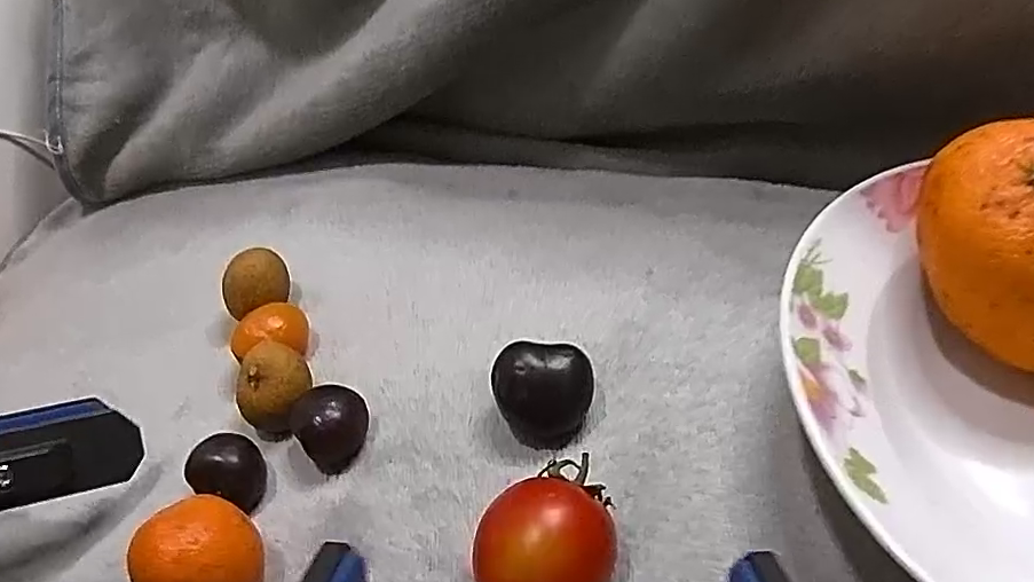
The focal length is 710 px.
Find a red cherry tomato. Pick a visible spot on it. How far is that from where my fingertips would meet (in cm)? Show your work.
Where the fingertips would meet: pixel (546, 576), depth ≈ 12.9 cm
Red cherry tomato: pixel (543, 559), depth ≈ 14.5 cm
Ahead = object depth − fingertip depth = 14.5 − 12.9 = 1.6 cm
Right of the fingertips ≈ -0.1 cm
Down from the fingertips ≈ 0.1 cm
Straight-line distance = √(ahead² + right² + down²) = √(1.6² + (-0.1)² + 0.1²) = 1.6 cm
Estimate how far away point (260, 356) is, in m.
0.209
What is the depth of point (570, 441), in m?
0.193
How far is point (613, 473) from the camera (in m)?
0.184
